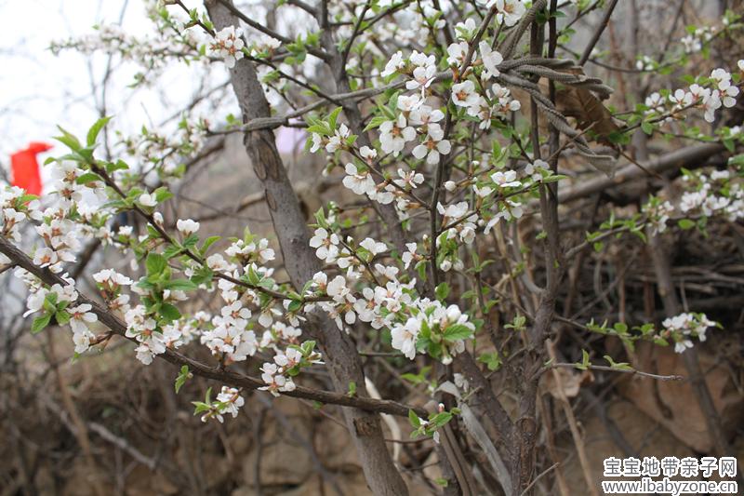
what is distance between the point at (10, 424) and the brown branch located at (638, 173)
=> 1.60 m
The brown branch located at (638, 173) is how far from the camera?
=> 1.39 m
How far off is the brown dried leaf on branch located at (585, 109) from whoever took this picture?
=> 0.92 m
Estimate the camera's range to the point at (734, 359).
=> 1.50 m
Which has the larger depth value, the point at (317, 293) or the point at (10, 424)?
=> the point at (10, 424)
How far is the point at (734, 359) away from the brown dried leaf on branch located at (585, 109)?
=> 0.80 m
Guess how far the point at (722, 240) is from the lens.
=> 1.55 m
The point at (722, 240) to the point at (317, 293), how far?
=> 1.00 m
